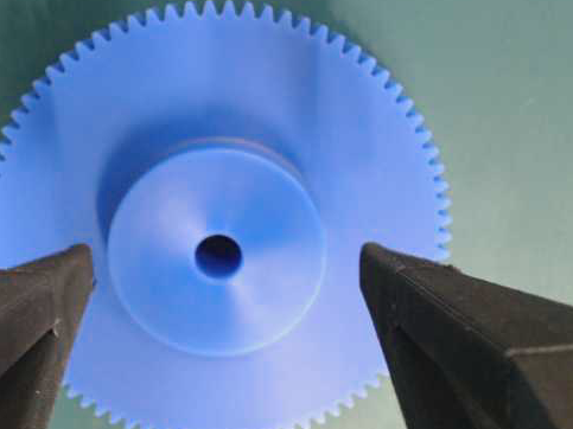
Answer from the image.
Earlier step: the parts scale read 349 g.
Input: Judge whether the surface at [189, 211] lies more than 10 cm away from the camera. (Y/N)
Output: Y.
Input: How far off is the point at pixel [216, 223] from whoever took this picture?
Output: I'd say 19.0 cm.
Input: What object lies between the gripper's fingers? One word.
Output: Gear
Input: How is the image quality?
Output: Slightly soft and a bit grainy
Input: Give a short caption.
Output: A blue gear with a raised central hub sits between two dark gripper fingers on a green surface.
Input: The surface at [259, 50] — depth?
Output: The depth is 18.8 cm.
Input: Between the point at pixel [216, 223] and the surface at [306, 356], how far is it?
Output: Around 4.9 cm.
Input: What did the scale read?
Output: The scale read 349 g.
